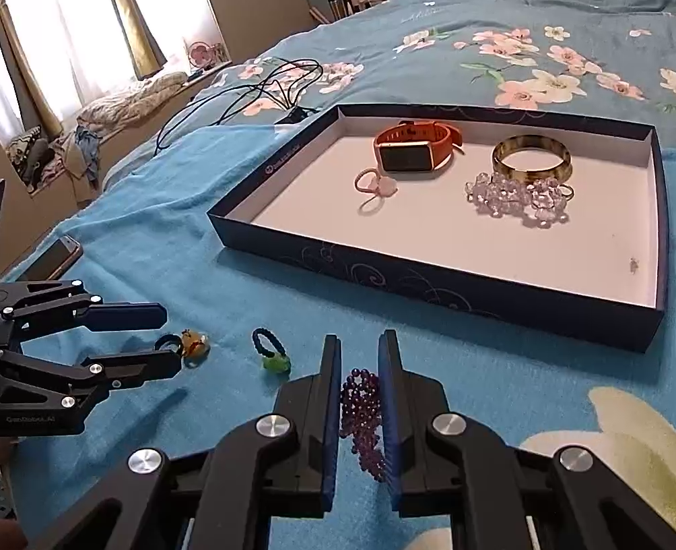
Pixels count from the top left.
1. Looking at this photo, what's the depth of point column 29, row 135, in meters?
It's about 1.58 meters away.
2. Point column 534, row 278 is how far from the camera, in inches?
That's 8 inches.
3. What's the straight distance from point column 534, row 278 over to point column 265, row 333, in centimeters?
I'd say 15 centimeters.
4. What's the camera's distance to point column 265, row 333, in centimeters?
Maybe 22 centimeters.
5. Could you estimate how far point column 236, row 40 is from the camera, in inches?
Estimated at 89 inches.
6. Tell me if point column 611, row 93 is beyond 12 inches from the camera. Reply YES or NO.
YES.
